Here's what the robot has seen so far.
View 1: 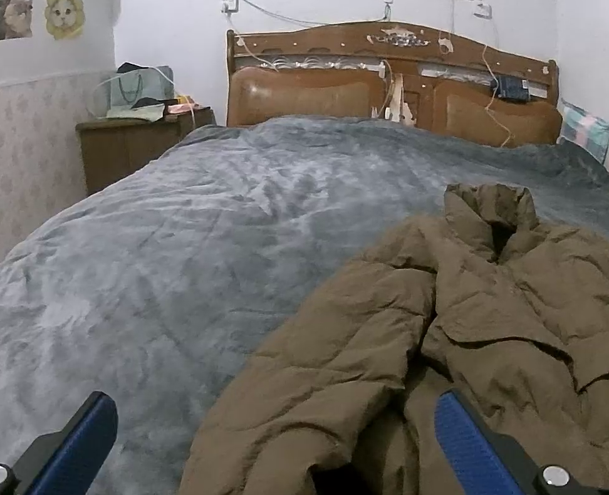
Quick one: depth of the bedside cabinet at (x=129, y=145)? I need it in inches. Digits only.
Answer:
73.1
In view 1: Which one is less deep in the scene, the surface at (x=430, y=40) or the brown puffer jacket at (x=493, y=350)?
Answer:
brown puffer jacket at (x=493, y=350)
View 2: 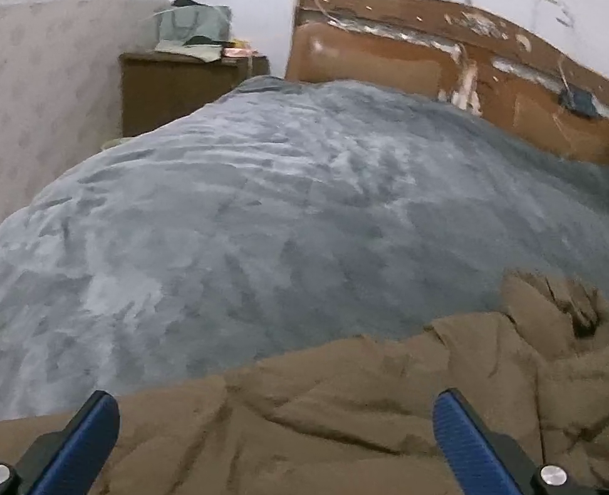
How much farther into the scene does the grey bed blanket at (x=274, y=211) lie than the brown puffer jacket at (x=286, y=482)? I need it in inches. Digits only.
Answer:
15.2
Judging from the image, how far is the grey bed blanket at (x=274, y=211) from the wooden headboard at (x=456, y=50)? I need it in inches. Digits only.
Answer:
66.1
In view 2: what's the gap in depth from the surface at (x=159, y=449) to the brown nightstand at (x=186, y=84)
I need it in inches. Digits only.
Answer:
58.5
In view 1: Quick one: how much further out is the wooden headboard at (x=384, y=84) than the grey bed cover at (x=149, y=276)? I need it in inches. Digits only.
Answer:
53.6
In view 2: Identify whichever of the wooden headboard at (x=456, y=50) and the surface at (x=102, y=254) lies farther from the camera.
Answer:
wooden headboard at (x=456, y=50)
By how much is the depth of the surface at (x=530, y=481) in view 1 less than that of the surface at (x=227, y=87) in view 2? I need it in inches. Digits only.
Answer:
62.4
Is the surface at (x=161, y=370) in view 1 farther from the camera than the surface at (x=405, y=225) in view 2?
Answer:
Nope
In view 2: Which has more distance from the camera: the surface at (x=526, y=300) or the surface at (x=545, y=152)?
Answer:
surface at (x=545, y=152)
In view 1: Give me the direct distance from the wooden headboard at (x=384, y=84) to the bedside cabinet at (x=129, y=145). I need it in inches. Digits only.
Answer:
54.7
